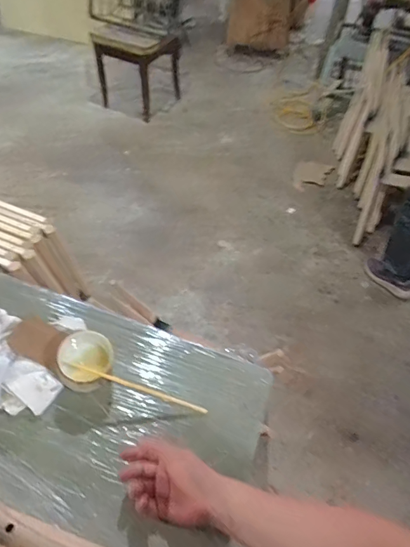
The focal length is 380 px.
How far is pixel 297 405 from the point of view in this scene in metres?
1.410

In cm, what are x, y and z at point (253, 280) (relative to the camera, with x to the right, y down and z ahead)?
(22.7, 3.1, 176.0)

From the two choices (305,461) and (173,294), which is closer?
(305,461)

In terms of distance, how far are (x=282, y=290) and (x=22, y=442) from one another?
4.476 feet

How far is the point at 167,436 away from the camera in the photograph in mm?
539

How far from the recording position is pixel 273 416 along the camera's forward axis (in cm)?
136.4

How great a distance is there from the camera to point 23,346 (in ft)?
1.911

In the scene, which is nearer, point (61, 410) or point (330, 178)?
point (61, 410)

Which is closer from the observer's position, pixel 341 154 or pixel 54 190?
pixel 54 190

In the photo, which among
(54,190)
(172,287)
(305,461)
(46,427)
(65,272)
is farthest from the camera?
(54,190)

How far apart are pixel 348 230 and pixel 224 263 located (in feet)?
2.395

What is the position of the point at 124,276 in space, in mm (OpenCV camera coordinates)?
(-384, 17, 1789)

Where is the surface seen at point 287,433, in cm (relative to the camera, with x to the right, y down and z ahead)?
(29.5, 56.9, 134.2)

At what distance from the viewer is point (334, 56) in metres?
2.428

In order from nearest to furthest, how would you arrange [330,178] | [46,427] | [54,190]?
[46,427]
[54,190]
[330,178]

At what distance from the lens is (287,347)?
5.250 feet

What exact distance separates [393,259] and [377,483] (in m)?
0.956

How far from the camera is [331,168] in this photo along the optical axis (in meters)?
2.249

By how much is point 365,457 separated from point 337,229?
113.5 cm

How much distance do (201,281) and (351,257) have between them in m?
0.763

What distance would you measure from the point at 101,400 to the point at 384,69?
72.83 inches

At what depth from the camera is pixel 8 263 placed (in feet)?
4.021

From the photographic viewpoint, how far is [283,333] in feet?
5.401
